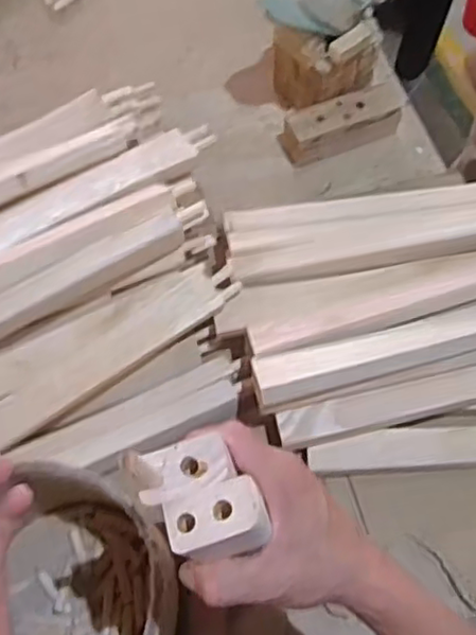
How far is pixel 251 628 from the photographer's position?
0.695m

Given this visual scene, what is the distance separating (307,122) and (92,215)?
0.340 m

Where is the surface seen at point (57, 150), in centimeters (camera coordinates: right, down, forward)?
(-21.0, -19.6, 81.4)

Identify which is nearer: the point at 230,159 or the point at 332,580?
the point at 332,580

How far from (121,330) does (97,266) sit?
7.4 cm

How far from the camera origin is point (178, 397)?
2.486 feet

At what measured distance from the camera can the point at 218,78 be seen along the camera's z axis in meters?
1.065

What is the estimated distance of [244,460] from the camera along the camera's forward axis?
1.356ft

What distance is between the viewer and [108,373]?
28.98 inches

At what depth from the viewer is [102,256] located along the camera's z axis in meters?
0.707

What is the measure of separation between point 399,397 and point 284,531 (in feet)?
1.166

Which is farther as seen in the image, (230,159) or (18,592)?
(230,159)

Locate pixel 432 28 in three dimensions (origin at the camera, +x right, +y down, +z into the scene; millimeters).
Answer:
(499, -745, 1732)

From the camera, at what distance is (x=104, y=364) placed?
73.4 cm

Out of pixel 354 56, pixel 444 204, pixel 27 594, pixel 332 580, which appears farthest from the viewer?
pixel 354 56

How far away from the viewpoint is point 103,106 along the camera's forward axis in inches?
34.76

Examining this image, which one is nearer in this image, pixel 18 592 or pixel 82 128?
pixel 18 592

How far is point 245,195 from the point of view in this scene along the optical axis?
92.3 centimetres

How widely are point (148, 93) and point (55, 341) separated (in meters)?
0.402

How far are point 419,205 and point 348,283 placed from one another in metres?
0.127

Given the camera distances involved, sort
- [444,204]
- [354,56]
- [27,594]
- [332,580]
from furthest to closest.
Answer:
1. [354,56]
2. [444,204]
3. [27,594]
4. [332,580]

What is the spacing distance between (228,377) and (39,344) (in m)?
0.201

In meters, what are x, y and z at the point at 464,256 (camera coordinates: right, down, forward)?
(0.259, -0.070, 0.773)
